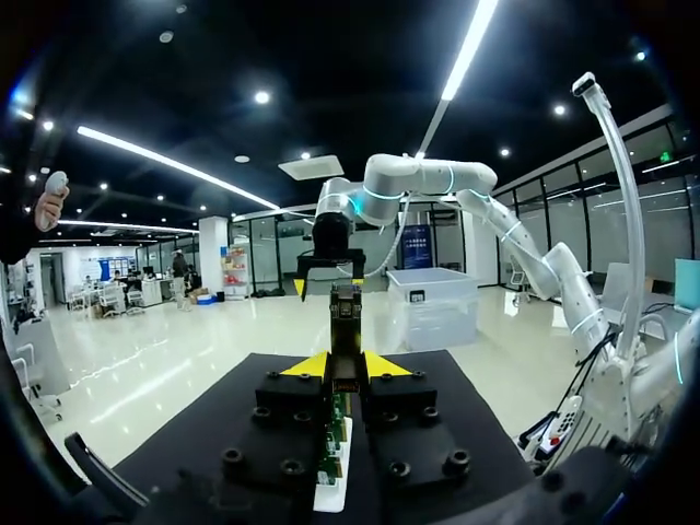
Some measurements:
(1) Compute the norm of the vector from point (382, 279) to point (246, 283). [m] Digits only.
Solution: 3.52
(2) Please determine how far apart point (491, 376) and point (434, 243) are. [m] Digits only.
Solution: 4.13
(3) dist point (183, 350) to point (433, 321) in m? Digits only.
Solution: 3.19
